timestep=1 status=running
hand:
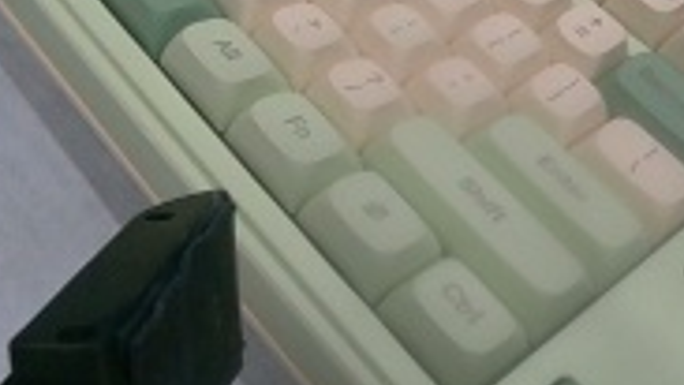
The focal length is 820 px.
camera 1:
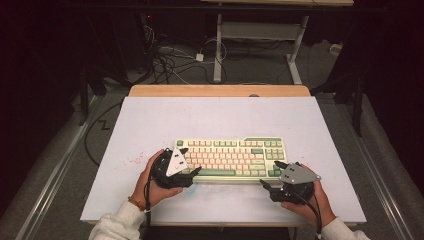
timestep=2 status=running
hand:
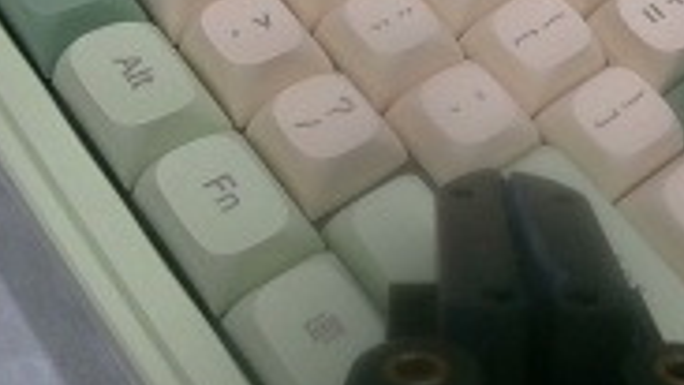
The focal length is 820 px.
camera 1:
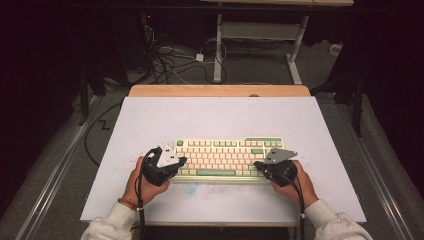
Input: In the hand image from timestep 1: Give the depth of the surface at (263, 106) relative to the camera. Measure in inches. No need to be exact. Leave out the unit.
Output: 6
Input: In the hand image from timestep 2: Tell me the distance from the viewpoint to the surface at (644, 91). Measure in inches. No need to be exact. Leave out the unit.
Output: 5
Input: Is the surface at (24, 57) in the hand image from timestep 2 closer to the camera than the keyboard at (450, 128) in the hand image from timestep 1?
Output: yes
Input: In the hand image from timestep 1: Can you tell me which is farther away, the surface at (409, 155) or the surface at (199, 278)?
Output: surface at (409, 155)
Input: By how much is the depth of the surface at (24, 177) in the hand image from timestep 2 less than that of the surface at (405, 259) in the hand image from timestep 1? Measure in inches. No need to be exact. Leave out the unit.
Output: 1
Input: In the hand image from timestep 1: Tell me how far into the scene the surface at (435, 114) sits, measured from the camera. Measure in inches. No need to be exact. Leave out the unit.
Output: 7
